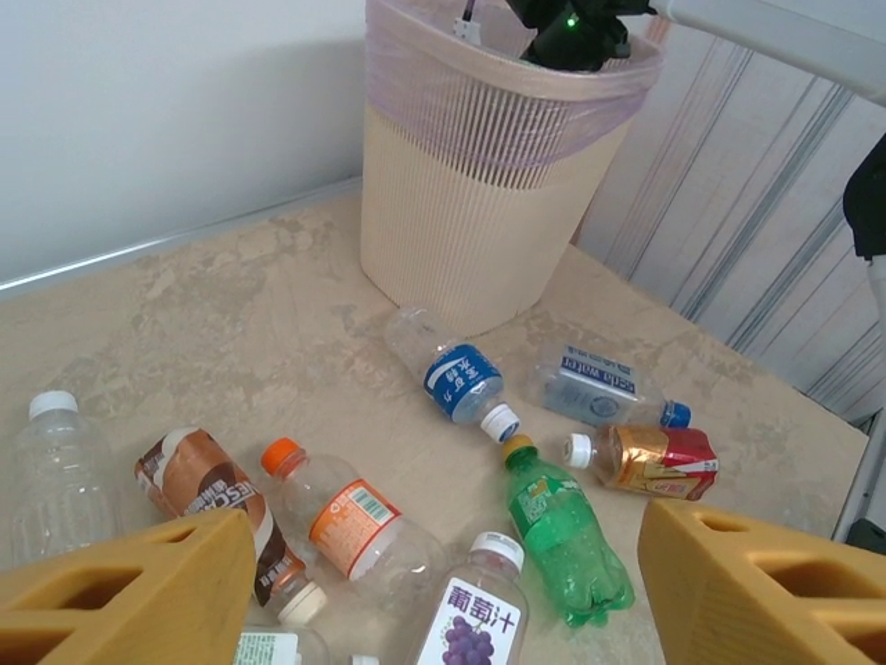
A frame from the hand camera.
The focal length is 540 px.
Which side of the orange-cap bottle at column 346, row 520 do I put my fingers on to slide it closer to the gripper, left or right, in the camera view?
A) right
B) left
B
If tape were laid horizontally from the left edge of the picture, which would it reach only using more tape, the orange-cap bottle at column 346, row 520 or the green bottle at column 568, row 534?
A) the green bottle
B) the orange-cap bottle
A
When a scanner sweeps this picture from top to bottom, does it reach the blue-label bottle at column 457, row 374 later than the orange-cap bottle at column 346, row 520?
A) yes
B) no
B
